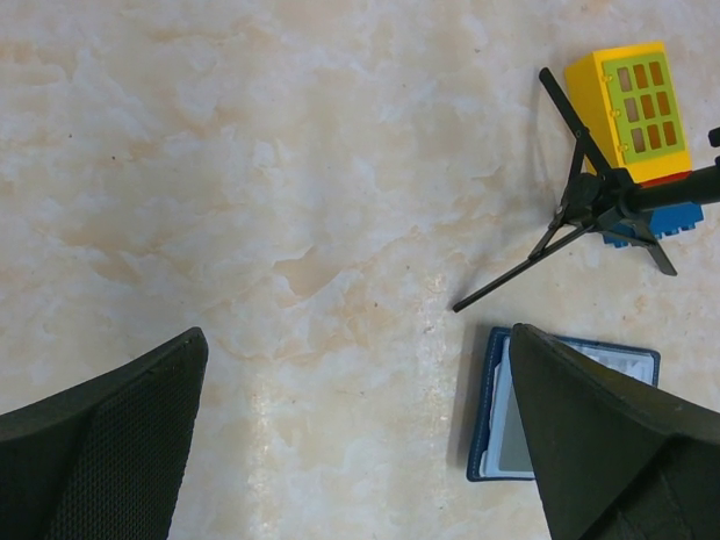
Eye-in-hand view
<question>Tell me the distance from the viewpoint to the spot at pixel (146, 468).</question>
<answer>10.5 centimeters.</answer>
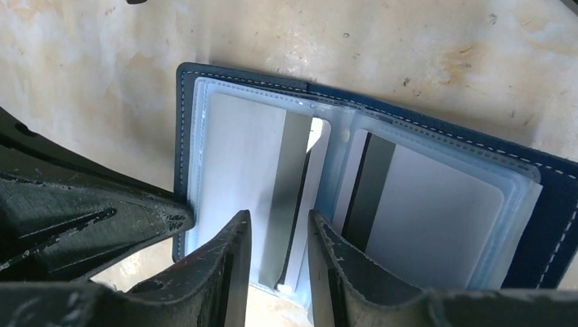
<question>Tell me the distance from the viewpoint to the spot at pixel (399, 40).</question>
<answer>12.4 centimeters.</answer>
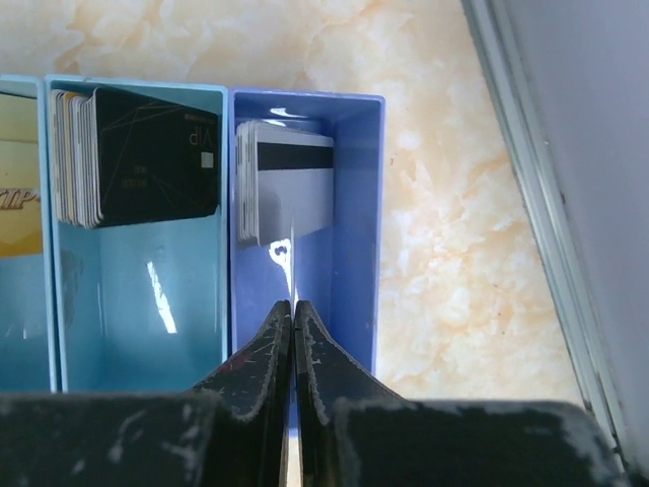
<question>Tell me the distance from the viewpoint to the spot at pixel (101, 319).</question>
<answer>25.6 centimeters.</answer>
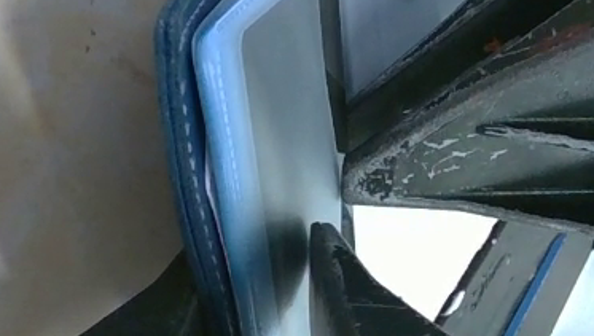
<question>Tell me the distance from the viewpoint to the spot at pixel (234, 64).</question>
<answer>10.8 centimeters.</answer>
